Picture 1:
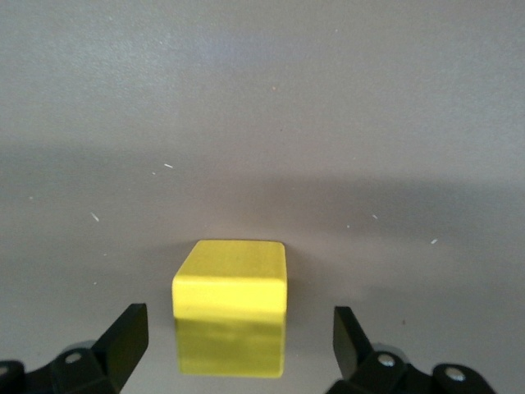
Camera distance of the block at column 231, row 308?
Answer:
Depth: 13.9 cm.
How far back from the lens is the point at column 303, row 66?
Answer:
The point at column 303, row 66 sits about 15.9 cm away.
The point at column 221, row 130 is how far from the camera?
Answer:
It's 16.8 cm away.
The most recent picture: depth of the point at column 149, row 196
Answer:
Close to 17.8 cm.
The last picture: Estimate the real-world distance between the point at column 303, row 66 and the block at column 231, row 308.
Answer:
About 12.1 cm apart.
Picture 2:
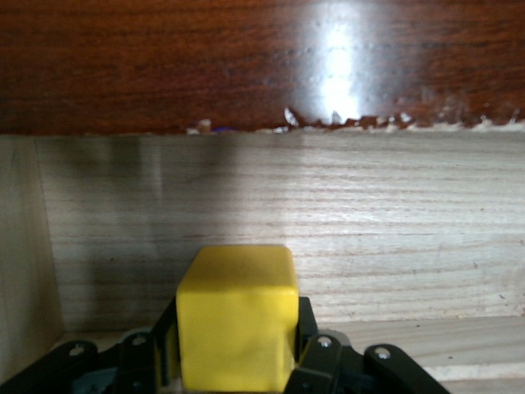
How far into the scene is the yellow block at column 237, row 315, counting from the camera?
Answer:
Maybe 13.2 cm.
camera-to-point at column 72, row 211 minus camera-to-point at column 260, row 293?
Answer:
Estimated 3.6 cm.
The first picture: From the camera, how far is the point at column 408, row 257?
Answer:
It's about 18.0 cm away.
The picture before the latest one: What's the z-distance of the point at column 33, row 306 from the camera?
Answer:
Close to 19.8 cm.
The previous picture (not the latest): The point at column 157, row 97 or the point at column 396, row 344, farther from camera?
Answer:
My answer is the point at column 396, row 344.
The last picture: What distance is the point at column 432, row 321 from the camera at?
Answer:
The point at column 432, row 321 sits about 19.0 cm away.
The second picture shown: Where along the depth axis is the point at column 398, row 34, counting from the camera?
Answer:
7.1 cm from the camera.
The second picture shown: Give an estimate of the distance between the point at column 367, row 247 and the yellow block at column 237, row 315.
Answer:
Straight line: 8.9 cm.
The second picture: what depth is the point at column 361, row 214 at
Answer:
Around 17.8 cm.
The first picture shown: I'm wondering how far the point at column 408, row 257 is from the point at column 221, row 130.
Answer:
Straight line: 12.7 cm.
